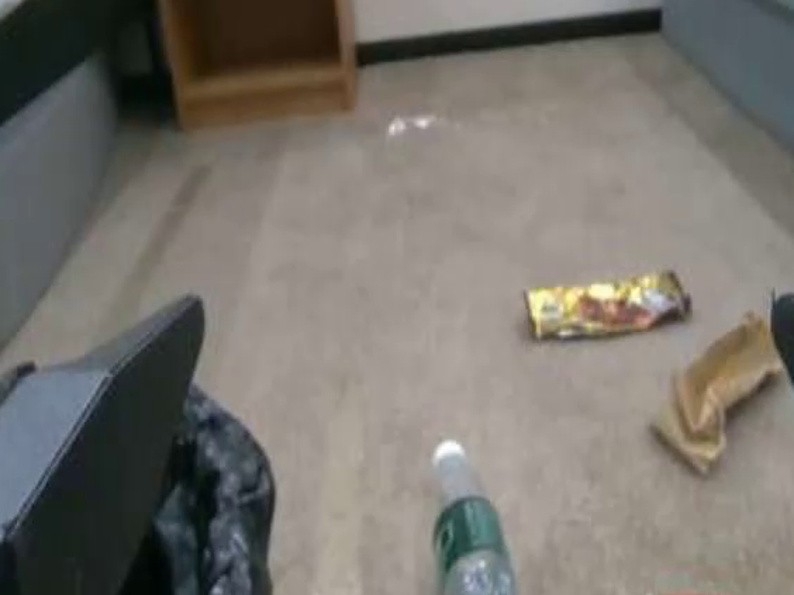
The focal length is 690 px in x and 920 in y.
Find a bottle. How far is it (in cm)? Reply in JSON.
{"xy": [466, 542], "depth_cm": 54.3}
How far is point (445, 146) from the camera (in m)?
1.385
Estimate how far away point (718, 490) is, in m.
0.647
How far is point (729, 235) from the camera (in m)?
1.015
